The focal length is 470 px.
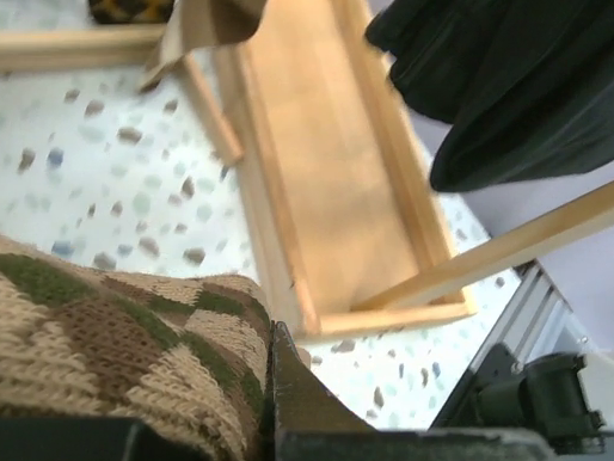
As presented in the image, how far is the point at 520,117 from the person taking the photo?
0.978 feet

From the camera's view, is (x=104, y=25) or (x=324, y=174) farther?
(x=324, y=174)

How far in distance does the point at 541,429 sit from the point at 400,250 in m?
0.235

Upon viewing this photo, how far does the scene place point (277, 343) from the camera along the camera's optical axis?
0.380 ft

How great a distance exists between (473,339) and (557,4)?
41.6 centimetres

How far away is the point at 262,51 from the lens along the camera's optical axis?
1.894ft

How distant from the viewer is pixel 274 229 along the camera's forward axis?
16.56 inches

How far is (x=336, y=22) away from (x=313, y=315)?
0.489 metres

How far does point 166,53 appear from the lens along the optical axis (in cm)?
40.0

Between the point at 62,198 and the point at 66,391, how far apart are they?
360mm

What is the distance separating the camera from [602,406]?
1.277 feet

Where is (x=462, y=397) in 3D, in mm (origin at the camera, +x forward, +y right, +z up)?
(520, 175, -188)

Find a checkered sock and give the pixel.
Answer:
(78, 332)

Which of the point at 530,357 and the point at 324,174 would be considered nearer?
the point at 324,174

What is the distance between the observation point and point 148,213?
15.89 inches

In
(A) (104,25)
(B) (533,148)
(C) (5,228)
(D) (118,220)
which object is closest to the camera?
(B) (533,148)

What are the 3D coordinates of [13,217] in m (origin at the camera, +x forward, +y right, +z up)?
(0.339, -0.220, 0.010)

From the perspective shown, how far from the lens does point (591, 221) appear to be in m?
0.302
